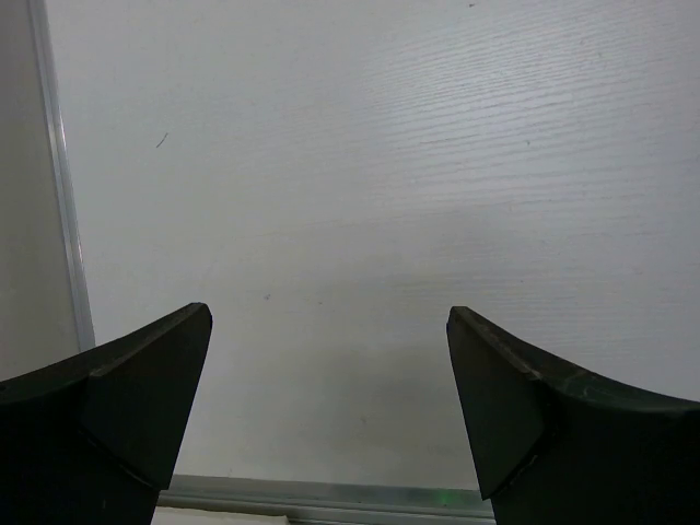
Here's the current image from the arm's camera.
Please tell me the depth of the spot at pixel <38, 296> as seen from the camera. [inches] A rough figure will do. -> approx. 14 inches
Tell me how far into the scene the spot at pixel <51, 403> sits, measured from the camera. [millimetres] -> approx. 70 millimetres
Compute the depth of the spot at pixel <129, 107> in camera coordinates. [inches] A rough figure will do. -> approx. 12 inches
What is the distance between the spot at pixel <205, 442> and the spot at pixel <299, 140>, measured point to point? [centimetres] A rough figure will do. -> approx. 23 centimetres
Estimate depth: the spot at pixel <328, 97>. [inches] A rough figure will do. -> approx. 11 inches
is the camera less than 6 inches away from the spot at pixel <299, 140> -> nope
